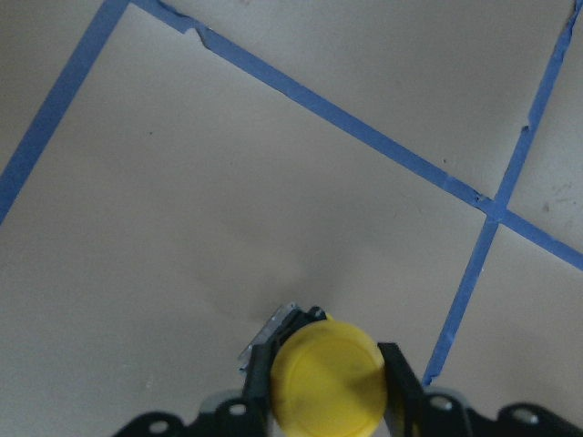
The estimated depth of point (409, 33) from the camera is 256 mm.
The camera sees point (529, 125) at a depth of 275 mm.
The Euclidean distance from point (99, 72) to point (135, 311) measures 122 mm.
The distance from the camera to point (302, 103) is 237 mm.
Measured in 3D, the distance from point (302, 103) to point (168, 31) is 80 mm.
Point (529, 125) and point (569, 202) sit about 59 mm from each other.
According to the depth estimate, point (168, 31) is 221 mm from the camera.
